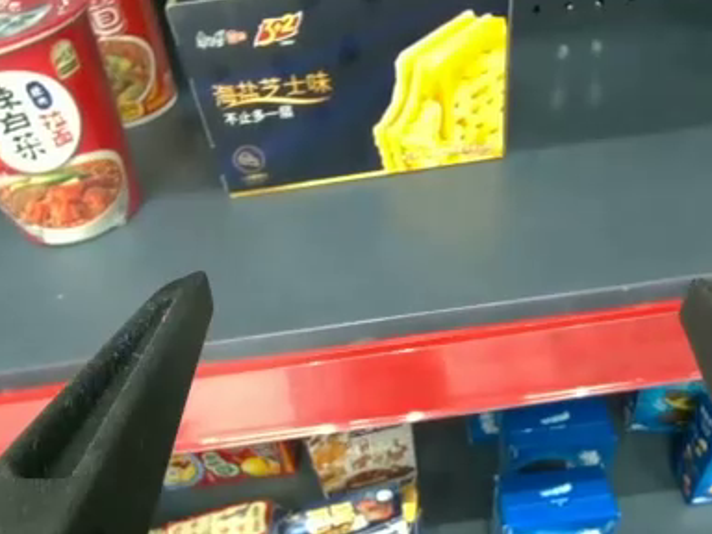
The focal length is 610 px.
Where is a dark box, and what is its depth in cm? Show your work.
Location: (347, 78)
Opposite edges: (193, 91), (505, 91)
Apparent size = 505 - 193 = 312 px
True size ≈ 15.6 cm
Depth = focal length × true size / apparent size = 610 × 15.6 / 312 = 30.5 cm
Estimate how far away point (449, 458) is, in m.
0.666
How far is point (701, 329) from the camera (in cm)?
11.4
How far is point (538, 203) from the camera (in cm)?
32.1
